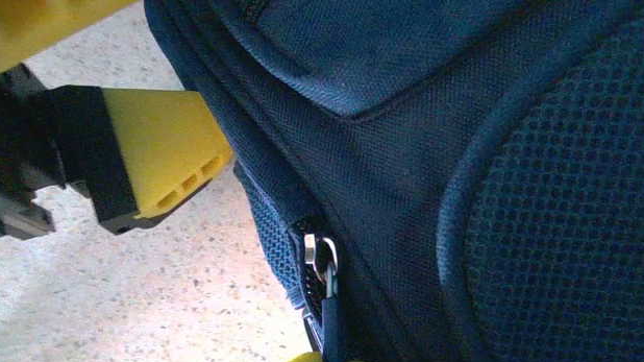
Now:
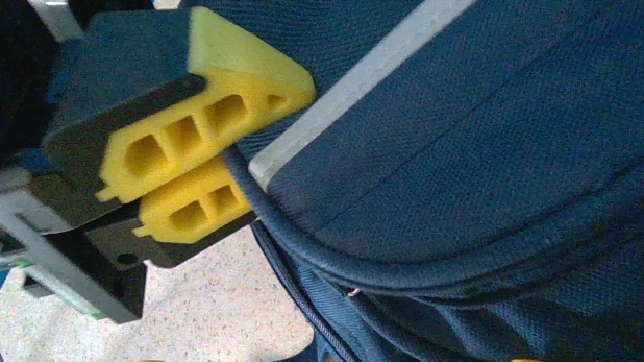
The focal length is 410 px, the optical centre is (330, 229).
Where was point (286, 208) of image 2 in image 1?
moved
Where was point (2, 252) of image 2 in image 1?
out of view
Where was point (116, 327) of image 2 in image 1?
[61, 231]
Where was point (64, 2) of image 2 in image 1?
out of view
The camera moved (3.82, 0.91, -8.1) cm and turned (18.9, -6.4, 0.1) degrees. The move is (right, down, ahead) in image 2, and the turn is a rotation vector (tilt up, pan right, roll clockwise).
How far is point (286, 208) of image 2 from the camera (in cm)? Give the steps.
In image 1: it moved, so can't triangulate
Depth: about 9.6 cm
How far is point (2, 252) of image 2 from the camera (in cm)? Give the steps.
In image 1: out of view, so can't triangulate
Depth: about 10.7 cm
